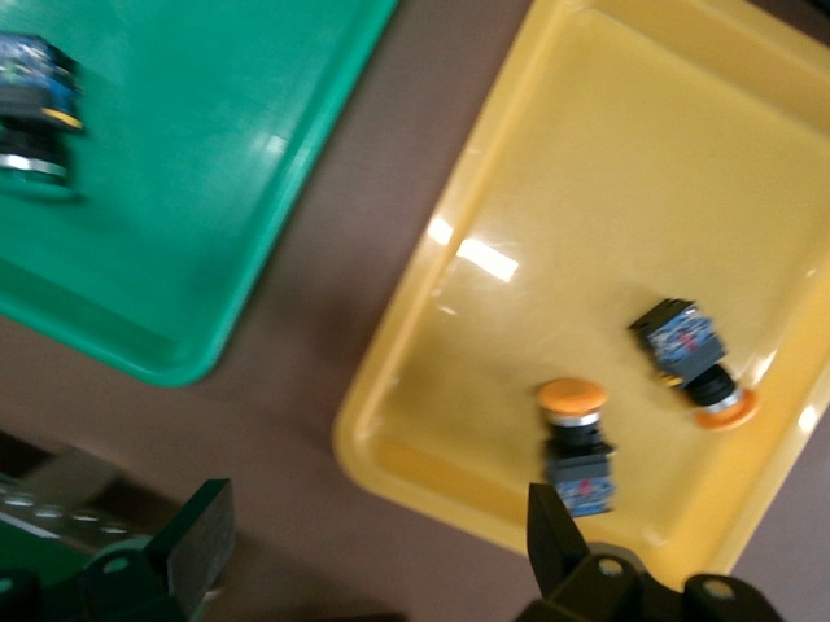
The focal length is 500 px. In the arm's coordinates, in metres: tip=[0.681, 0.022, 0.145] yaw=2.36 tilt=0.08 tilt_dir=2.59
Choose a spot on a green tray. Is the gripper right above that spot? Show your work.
Green tray: at (212, 103)
Spot straight below the gripper: (381, 396)
Offset right in the picture ~ -0.093 m
Offset up in the picture ~ 0.168 m
Picture right, in the arm's axes = (cos(yaw), sin(yaw)) = (cos(2.36), sin(2.36)) = (-0.710, 0.704)
Picture up, in the arm's axes = (-sin(yaw), cos(yaw)) = (-0.704, -0.710)
Move = offset right * picture right + offset up * picture up = -0.093 * (-0.710, 0.704) + 0.168 * (-0.704, -0.710) = (-0.052, -0.185) m
Target = tip + move = (0.681, 0.022) + (-0.052, -0.185) = (0.629, -0.163) m
Length of the move = sqrt((-0.052)**2 + (-0.185)**2) = 0.192 m
Lined up (within 0.02 m)? 0.192 >= 0.02, so no
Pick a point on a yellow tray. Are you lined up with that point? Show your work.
Yellow tray: at (643, 162)
Spot straight below the gripper: (381, 396)
Offset right in the picture ~ 0.162 m
Offset up in the picture ~ 0.135 m
Picture right, in the arm's axes = (cos(yaw), sin(yaw)) = (cos(2.36), sin(2.36)) = (-0.710, 0.704)
Picture up, in the arm's axes = (-sin(yaw), cos(yaw)) = (-0.704, -0.710)
Move = offset right * picture right + offset up * picture up = 0.162 * (-0.710, 0.704) + 0.135 * (-0.704, -0.710) = (-0.210, 0.018) m
Target = tip + move = (0.681, 0.022) + (-0.210, 0.018) = (0.471, 0.040) m
Length of the move = sqrt((-0.210)**2 + 0.018**2) = 0.211 m
Lined up (within 0.02 m)? 0.211 >= 0.02, so no
